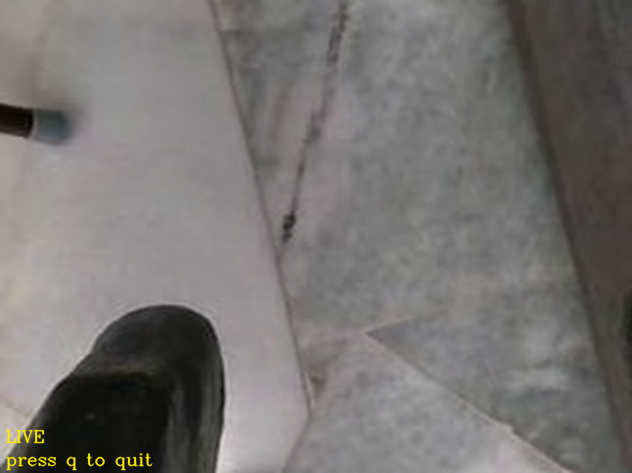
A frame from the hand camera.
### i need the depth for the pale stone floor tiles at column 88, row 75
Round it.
71 cm.

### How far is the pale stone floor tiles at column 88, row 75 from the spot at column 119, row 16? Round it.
5 cm.

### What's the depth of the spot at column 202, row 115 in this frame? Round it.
70 cm.

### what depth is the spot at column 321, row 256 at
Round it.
68 cm.

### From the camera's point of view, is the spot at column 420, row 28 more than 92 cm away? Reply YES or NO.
NO.

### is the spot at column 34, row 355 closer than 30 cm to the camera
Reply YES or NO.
NO.

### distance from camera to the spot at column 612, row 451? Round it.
65 cm.

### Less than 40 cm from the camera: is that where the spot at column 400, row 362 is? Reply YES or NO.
NO.

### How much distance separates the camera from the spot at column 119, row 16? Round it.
71 cm.

